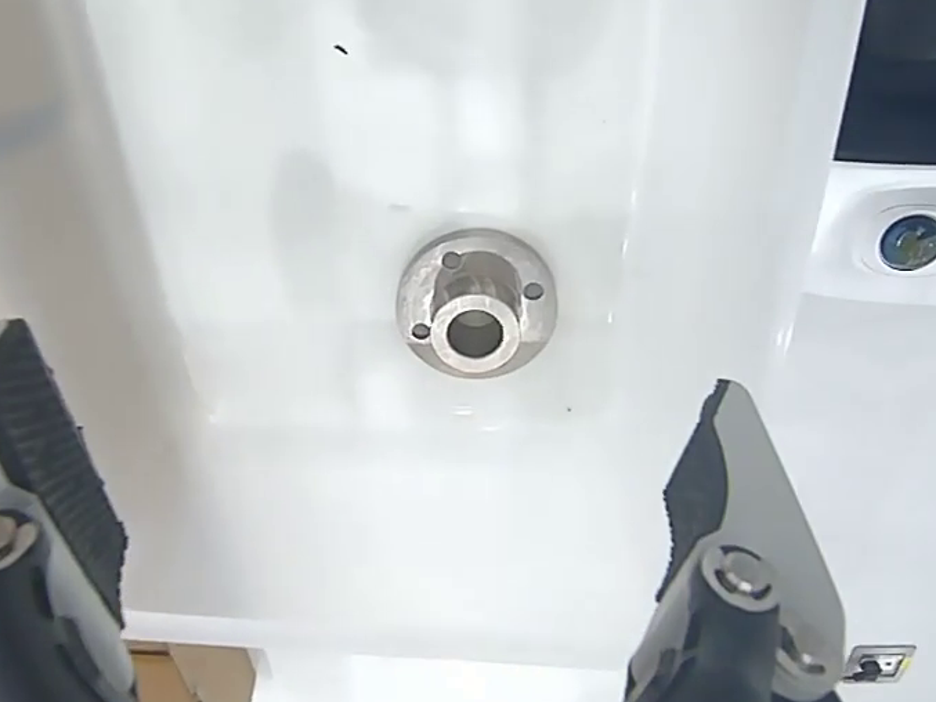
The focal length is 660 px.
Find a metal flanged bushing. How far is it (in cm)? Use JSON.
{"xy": [480, 297], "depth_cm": 21.2}
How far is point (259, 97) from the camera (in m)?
0.21
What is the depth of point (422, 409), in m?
0.27
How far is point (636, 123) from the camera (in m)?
0.20
